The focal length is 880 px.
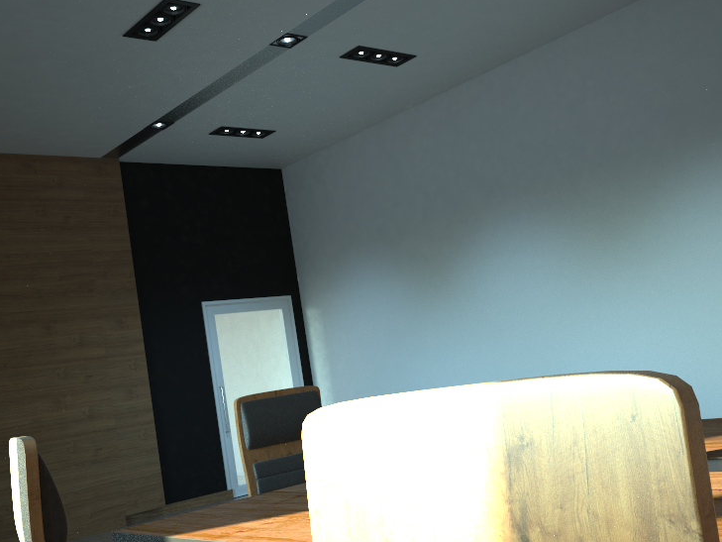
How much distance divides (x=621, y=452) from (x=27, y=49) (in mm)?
6446

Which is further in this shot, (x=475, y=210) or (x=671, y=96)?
(x=475, y=210)

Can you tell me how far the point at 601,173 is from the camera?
730 centimetres

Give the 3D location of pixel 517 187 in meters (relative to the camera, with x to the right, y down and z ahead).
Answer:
(1.43, -0.76, 7.99)

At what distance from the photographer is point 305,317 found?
10503 millimetres

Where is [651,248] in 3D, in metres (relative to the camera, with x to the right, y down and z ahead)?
(2.33, -0.18, 6.97)

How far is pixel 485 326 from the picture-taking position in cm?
834

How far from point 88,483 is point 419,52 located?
5058mm

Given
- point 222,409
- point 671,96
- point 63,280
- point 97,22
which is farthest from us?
point 222,409

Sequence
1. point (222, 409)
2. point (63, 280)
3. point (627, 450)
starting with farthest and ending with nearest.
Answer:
point (222, 409)
point (63, 280)
point (627, 450)

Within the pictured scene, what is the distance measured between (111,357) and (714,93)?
603cm

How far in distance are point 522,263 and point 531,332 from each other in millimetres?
637

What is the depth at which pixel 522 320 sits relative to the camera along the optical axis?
799 centimetres

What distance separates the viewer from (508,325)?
8.12m

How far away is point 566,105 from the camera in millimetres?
7547

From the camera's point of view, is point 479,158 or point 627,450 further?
point 479,158

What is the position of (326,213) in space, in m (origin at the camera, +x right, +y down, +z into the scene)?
(-0.39, -0.66, 10.12)

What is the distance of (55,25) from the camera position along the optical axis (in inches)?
234

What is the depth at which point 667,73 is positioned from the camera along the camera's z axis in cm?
682

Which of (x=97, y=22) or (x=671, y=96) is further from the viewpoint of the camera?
(x=671, y=96)

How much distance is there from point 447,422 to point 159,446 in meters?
8.83

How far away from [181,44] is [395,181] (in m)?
3.22

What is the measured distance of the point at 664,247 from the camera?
688 centimetres
